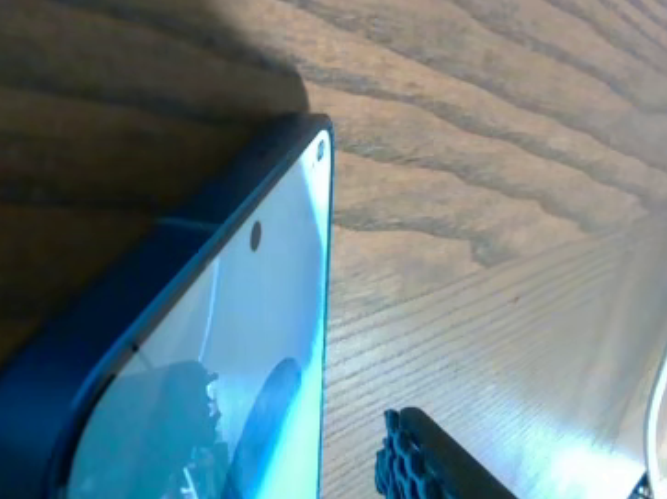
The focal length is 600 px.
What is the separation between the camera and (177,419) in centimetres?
7.1

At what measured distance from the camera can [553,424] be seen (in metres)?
0.336

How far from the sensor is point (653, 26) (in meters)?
0.233

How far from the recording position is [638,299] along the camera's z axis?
397mm

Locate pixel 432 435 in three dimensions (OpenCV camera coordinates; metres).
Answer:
(0.013, 0.026, 0.086)

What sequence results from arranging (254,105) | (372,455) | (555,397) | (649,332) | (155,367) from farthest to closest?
(649,332) → (555,397) → (372,455) → (254,105) → (155,367)

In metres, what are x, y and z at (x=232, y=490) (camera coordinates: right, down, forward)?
(-0.015, 0.035, 0.087)

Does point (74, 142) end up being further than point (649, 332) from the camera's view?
No

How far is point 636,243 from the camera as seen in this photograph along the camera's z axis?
1.120 ft

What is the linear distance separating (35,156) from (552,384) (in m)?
0.283

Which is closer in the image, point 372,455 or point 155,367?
point 155,367

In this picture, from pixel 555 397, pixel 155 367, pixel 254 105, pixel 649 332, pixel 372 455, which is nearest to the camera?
pixel 155 367

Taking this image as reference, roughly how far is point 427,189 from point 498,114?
0.033 m

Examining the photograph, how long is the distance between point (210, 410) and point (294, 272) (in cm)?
2.7

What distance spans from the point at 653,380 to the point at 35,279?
595 millimetres

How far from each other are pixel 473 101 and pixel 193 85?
0.083 meters

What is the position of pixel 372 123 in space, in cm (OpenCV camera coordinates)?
(0.7, -2.4, 11.6)

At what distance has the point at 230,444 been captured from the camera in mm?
84

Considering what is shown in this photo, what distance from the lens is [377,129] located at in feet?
0.388

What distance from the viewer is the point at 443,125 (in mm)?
138

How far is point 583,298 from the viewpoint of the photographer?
11.44 inches

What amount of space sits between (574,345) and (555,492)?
15.2cm

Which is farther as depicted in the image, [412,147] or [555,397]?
[555,397]
